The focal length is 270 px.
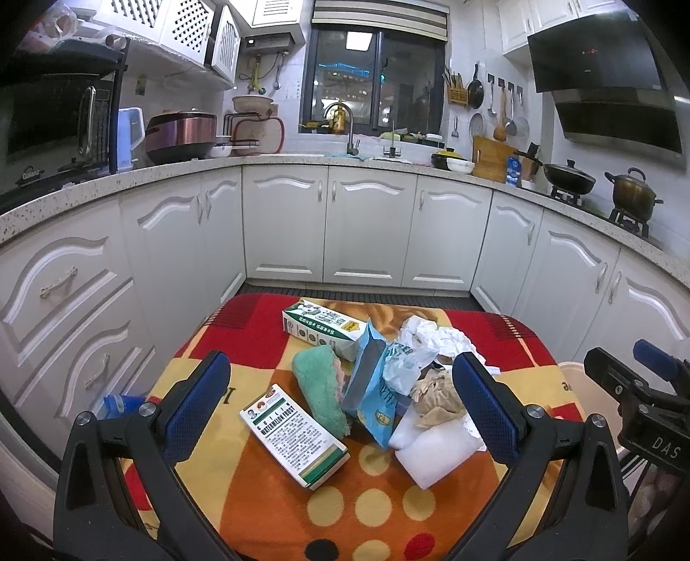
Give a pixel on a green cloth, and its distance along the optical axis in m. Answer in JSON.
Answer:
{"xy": [321, 389], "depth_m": 0.244}

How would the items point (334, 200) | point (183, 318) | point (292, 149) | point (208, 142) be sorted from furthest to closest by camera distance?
1. point (292, 149)
2. point (334, 200)
3. point (208, 142)
4. point (183, 318)

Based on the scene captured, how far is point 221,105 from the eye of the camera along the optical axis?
1.33 m

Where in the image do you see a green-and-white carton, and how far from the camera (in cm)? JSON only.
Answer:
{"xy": [321, 324], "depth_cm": 34.4}

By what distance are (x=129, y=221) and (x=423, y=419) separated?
700mm

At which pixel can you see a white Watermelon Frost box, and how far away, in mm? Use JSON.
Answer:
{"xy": [296, 436], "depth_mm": 201}

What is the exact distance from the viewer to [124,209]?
45.3 cm

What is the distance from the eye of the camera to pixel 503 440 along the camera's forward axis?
0.06 m

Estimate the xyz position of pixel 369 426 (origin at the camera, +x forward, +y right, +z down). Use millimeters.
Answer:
(211, 26, 128)

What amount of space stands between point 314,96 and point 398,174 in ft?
3.36

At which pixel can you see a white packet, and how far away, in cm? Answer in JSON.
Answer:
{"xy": [431, 449], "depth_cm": 16.9}

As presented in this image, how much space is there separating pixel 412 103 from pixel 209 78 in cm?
144.5

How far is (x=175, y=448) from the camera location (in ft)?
0.18

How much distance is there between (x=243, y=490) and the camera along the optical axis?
0.17m

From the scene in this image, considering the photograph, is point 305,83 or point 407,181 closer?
point 407,181

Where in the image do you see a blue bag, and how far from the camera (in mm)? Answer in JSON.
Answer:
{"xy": [371, 389], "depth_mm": 218}

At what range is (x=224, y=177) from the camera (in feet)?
3.40

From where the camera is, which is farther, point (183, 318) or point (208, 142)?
point (208, 142)

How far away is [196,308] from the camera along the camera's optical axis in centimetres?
89.2

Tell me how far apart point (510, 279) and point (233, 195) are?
143.4cm

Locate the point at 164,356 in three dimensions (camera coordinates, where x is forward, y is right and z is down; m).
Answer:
(0.663, -0.545, 0.228)

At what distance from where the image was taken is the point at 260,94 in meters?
1.47
